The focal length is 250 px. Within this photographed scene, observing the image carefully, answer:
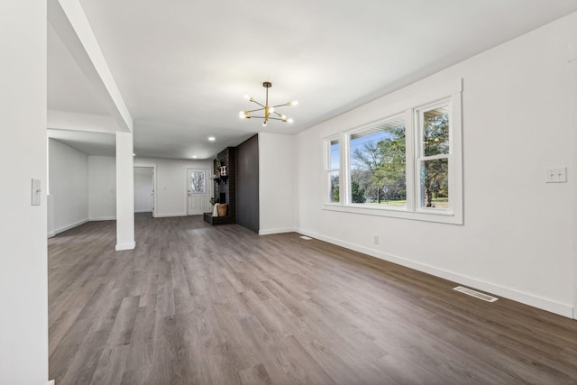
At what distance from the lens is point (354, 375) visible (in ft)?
4.93

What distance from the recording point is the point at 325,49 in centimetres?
257

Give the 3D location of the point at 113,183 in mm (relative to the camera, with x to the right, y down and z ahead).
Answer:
(-6559, -337, 9438)

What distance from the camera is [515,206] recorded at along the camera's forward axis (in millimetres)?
2434

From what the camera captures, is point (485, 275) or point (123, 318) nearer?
point (123, 318)

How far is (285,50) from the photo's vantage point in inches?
101

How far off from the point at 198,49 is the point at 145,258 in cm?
332

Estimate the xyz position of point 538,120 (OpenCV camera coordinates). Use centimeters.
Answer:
(226, -65, 228)

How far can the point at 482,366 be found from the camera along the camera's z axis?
5.11 feet

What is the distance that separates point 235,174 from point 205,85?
4.70 metres

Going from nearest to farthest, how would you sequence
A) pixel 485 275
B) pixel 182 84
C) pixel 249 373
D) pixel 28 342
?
pixel 28 342 → pixel 249 373 → pixel 485 275 → pixel 182 84

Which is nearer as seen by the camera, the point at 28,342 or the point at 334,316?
the point at 28,342

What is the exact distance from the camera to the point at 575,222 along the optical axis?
2.09m

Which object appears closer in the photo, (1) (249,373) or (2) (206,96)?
(1) (249,373)

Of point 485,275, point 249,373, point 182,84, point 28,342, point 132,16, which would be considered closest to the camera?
point 28,342

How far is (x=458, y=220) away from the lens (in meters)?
2.87

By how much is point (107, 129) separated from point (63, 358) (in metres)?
4.23

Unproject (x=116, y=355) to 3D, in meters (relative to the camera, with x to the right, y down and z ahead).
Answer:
(-1.15, 1.10, 1.69)

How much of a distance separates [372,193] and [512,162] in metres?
1.99

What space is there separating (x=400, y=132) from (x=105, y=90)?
12.6ft

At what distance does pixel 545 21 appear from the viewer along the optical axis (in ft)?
7.18

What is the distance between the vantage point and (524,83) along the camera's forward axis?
7.76 feet

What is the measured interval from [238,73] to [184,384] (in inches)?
118
